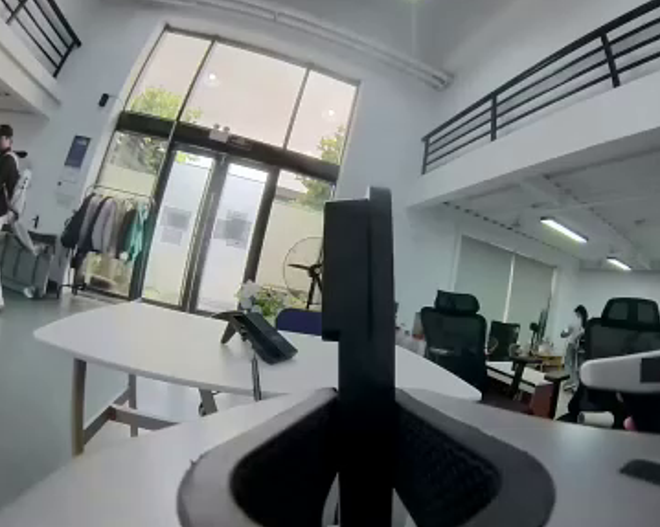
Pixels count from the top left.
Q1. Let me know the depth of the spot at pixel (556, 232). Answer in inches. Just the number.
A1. 156.9

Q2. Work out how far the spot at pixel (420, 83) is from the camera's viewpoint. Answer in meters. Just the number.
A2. 4.340

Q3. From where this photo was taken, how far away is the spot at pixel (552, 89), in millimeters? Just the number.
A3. 2147

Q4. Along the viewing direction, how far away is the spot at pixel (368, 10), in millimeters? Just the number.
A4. 3322

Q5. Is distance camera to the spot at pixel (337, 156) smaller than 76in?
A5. no

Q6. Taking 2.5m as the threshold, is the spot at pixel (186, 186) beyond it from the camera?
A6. yes

